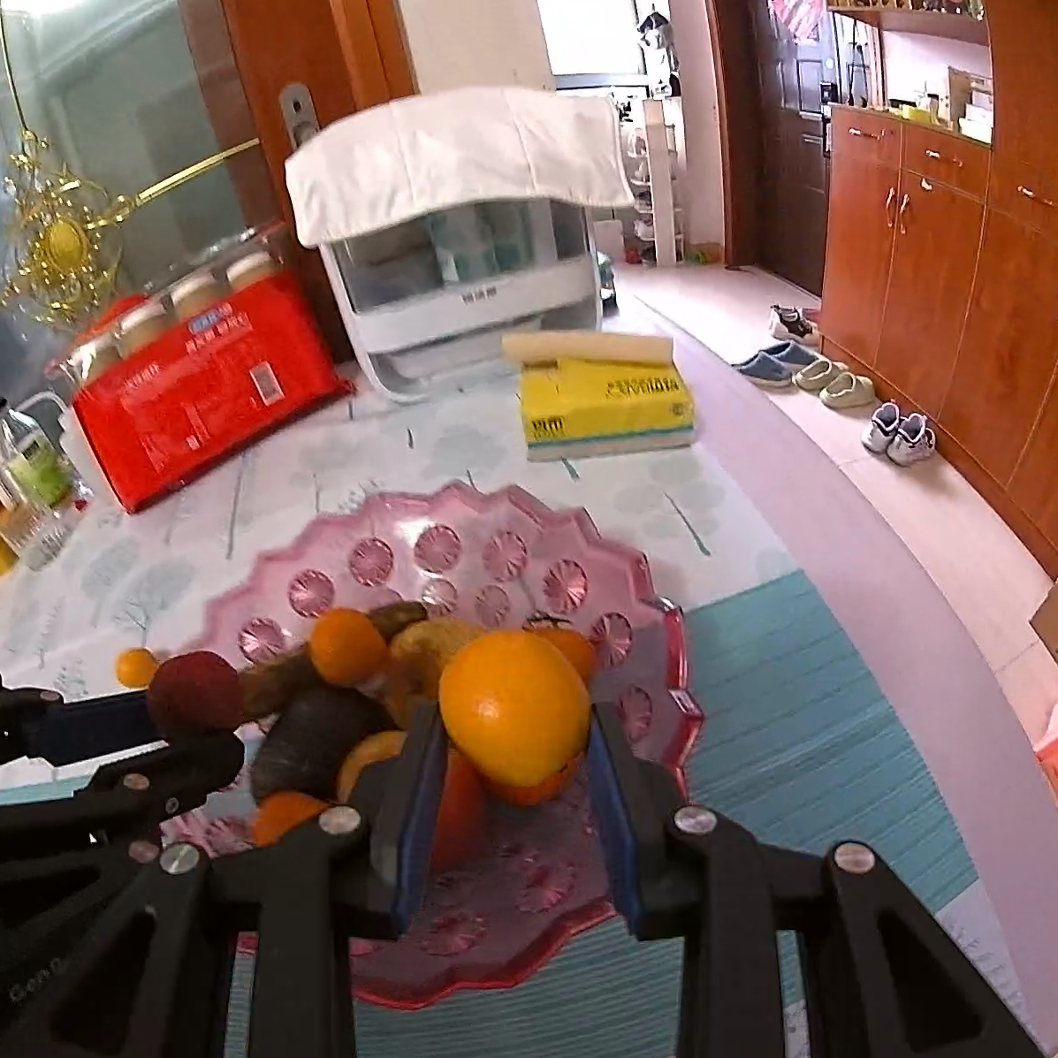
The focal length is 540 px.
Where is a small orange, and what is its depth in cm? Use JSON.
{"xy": [347, 652], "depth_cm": 25.0}
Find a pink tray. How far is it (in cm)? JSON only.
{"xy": [495, 560], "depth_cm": 31.3}
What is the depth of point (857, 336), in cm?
156.6
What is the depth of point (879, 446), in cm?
137.7
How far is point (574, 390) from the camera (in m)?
0.394
